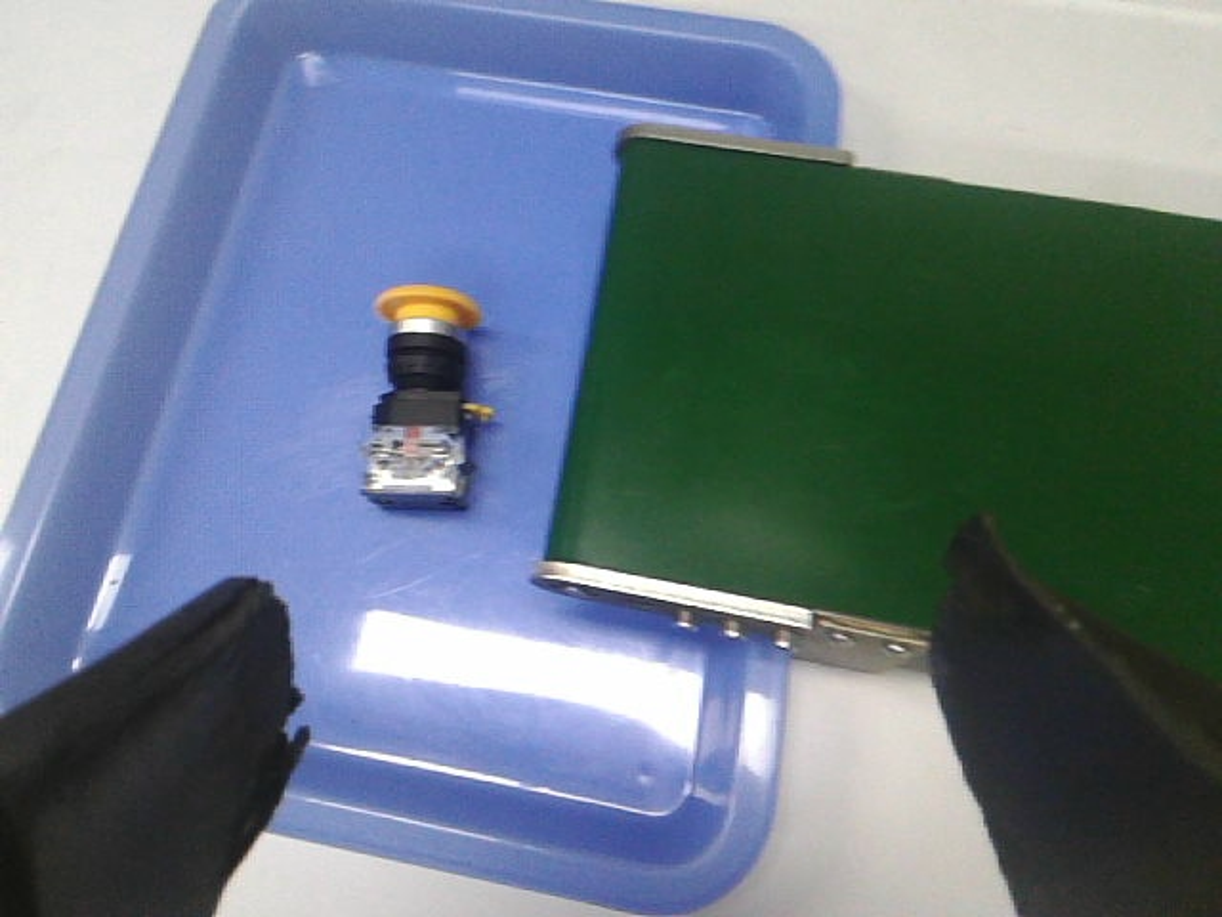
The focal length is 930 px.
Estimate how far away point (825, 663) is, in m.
0.317
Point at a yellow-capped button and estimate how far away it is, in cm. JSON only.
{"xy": [422, 407], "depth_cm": 32.9}
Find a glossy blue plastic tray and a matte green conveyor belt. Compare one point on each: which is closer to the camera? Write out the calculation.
Glossy blue plastic tray: pixel (193, 342), depth ≈ 37.1 cm
Matte green conveyor belt: pixel (860, 381), depth ≈ 29.0 cm
Comparison: 29.0 < 37.1
Answer: matte green conveyor belt
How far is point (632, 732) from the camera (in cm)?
31.3
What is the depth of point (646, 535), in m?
0.272
